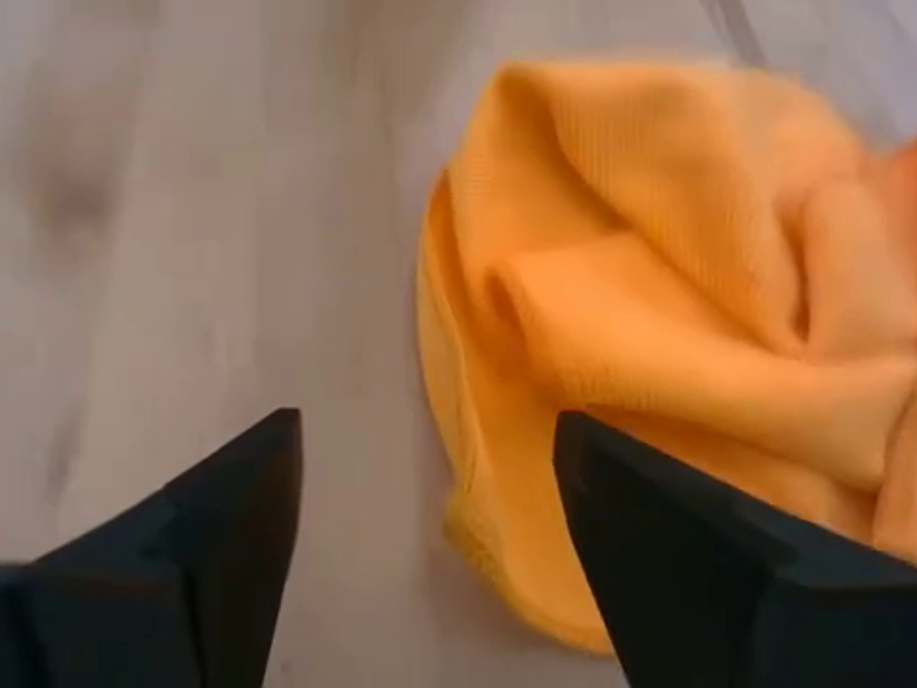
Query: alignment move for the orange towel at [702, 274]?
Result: That's 8.2 cm right and 1.3 cm up.
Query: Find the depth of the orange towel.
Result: Estimated at 17.6 cm.
